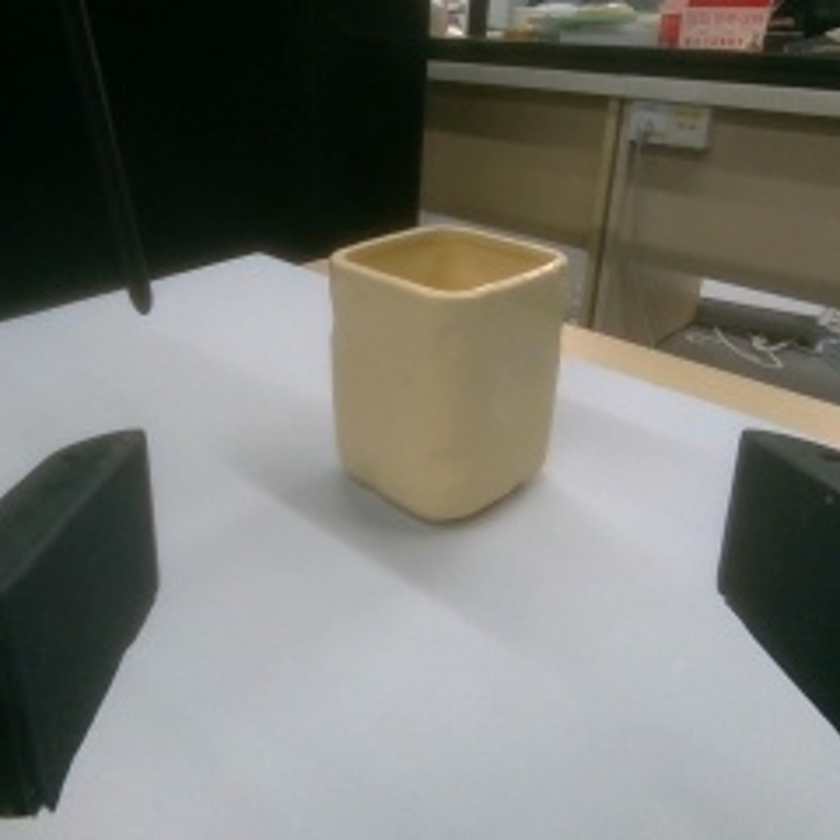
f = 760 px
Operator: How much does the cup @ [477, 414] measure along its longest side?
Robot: 5.5 inches.
